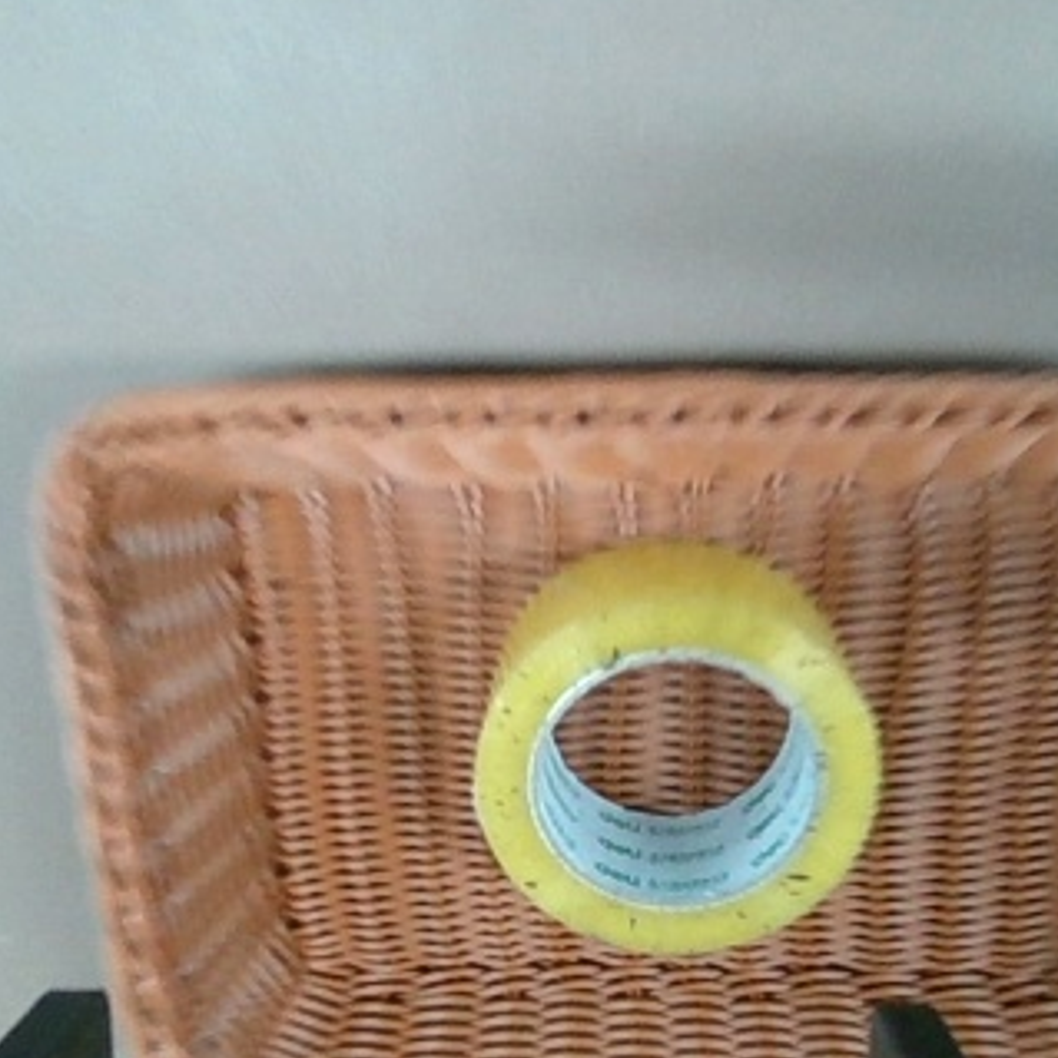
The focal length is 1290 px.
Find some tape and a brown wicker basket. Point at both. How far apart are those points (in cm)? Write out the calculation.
Tape: at (671, 628), depth ≈ 34.3 cm
Brown wicker basket: at (698, 406), depth ≈ 31.1 cm
Gap across the image ≈ 5.5 cm
Depth gap = 34.3 - 31.1 = 3.2 cm
Straight-line distance = sqrt(gap across the image^2 + depth gap^2) = sqrt(5.5^2 + 3.2^2) = 6.4 cm
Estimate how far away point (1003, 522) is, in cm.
38.1
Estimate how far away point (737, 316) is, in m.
0.366
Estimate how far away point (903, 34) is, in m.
0.341
